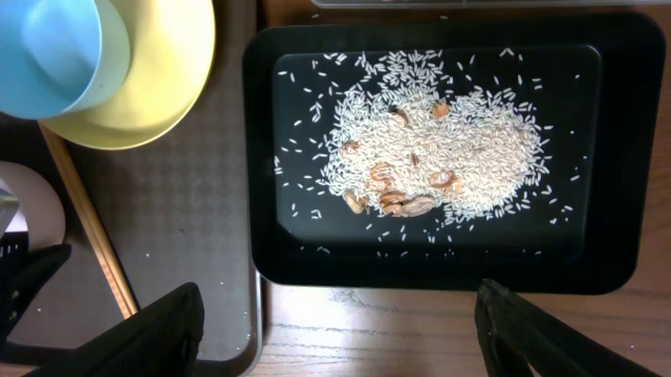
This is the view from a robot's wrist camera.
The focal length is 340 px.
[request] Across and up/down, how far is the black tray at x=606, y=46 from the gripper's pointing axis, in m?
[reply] Shift 0.194 m right and 0.063 m up.
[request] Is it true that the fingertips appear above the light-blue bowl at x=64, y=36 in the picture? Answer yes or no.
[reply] No.
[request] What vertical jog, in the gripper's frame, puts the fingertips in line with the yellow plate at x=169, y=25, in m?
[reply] Move 0.077 m up.
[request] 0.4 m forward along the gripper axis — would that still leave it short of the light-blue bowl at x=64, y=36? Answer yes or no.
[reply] No.
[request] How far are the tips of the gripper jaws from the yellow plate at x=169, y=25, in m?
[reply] About 0.276 m from the yellow plate at x=169, y=25.
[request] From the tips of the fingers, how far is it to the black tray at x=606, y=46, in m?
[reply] About 0.278 m.
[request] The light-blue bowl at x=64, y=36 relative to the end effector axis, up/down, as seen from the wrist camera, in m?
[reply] A correction of 0.069 m up.
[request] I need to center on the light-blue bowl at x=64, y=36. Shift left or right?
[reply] From what I can see, left.
